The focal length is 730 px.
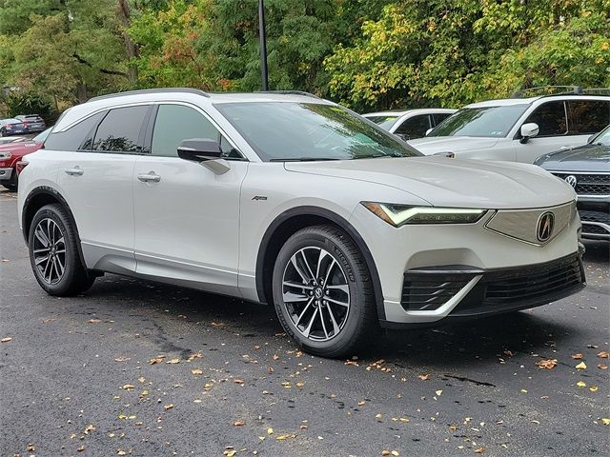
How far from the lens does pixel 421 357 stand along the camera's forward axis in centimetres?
445

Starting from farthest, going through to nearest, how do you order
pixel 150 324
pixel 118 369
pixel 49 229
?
1. pixel 49 229
2. pixel 150 324
3. pixel 118 369

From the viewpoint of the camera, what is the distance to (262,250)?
470 cm

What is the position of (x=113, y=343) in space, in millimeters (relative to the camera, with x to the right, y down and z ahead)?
(-1303, 783, 4965)

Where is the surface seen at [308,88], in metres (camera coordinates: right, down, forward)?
(0.11, -4.54, 23.50)

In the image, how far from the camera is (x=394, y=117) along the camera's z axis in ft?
41.1

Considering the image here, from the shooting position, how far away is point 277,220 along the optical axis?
15.1ft

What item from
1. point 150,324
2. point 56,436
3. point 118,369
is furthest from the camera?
point 150,324

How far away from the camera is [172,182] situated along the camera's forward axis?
5254 mm

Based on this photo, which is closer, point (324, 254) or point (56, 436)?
point (56, 436)

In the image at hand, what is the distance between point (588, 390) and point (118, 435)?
242cm

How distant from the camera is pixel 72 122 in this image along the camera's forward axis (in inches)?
257

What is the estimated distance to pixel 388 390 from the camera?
3904 millimetres

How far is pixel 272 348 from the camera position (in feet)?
15.5

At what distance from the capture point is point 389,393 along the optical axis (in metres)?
3.86

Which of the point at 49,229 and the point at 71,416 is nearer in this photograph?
the point at 71,416

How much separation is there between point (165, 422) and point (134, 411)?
0.77 ft

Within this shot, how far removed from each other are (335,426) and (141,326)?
7.74 ft

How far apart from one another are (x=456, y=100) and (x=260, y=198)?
46.7 feet

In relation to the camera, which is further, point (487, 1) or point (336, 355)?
point (487, 1)

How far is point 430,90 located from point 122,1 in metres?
22.6

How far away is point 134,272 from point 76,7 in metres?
34.9

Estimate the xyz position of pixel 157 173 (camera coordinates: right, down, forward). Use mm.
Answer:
(-1088, -405, 5379)
